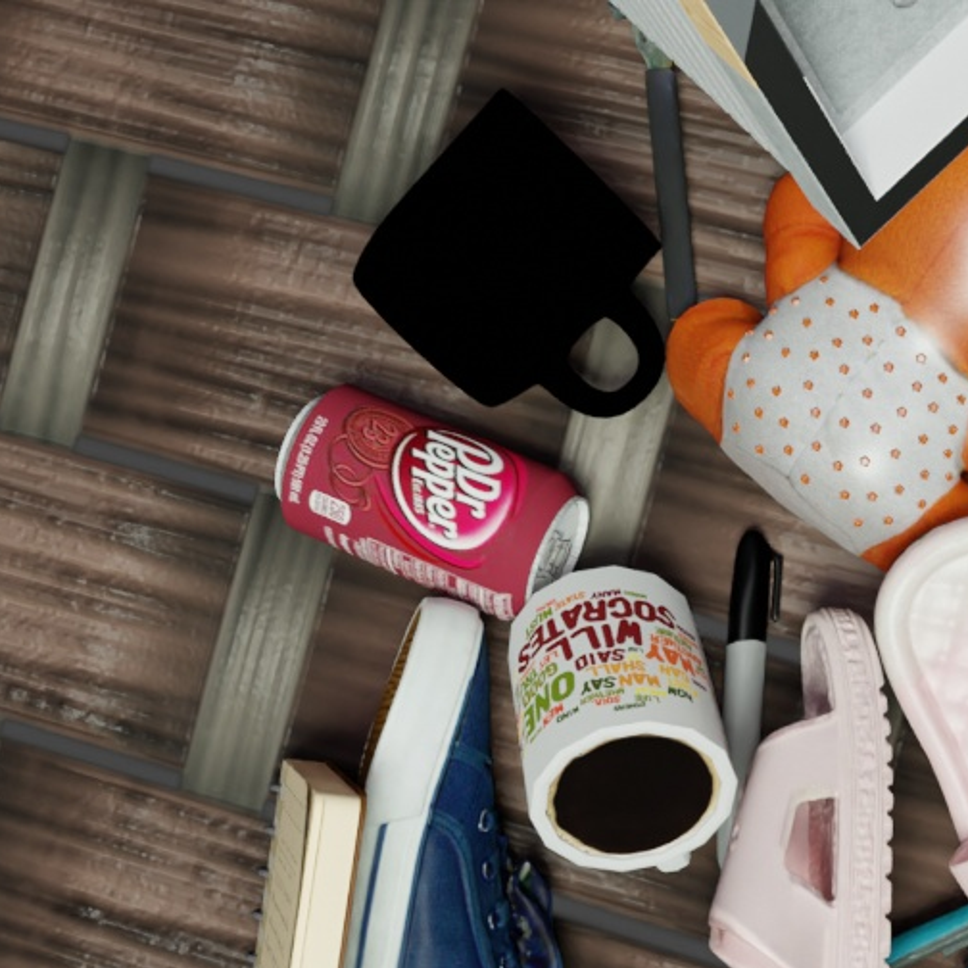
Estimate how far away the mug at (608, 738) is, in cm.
67.3
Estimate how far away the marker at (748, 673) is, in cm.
70.8
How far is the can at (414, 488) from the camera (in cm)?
70.3
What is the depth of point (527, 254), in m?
0.65
